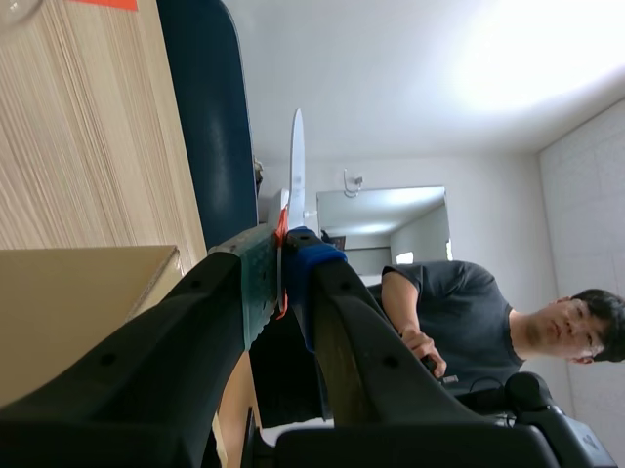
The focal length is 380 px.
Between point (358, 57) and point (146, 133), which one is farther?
point (358, 57)

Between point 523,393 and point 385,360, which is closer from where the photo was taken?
point 385,360

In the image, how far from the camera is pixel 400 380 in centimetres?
6.1

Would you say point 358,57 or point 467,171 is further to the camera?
point 467,171

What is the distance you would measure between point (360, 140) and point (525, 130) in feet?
3.299

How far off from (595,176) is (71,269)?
2.648 meters

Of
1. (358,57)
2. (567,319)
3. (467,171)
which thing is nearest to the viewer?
(567,319)

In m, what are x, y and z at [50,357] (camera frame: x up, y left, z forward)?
(-0.041, 0.087, 0.122)

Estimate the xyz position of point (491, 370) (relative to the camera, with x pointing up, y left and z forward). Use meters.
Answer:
(-0.423, -0.530, 1.158)

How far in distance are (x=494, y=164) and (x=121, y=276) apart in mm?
2900

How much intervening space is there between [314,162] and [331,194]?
259 mm

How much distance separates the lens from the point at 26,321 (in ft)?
0.455

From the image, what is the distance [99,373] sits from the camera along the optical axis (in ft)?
0.192

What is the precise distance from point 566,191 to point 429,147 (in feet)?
2.983

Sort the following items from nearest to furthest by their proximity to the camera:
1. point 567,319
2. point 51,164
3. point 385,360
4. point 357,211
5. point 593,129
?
1. point 385,360
2. point 51,164
3. point 567,319
4. point 593,129
5. point 357,211

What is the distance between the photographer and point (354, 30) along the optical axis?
1.372m

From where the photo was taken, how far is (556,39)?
4.815 ft

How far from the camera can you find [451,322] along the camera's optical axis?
1.164m

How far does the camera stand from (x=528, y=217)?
2.640 meters

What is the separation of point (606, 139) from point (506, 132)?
51.5 centimetres

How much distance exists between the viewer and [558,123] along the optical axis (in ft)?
7.313

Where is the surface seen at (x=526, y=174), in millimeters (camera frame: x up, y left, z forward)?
(409, -1471, 2673)

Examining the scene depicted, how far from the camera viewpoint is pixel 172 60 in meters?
0.496
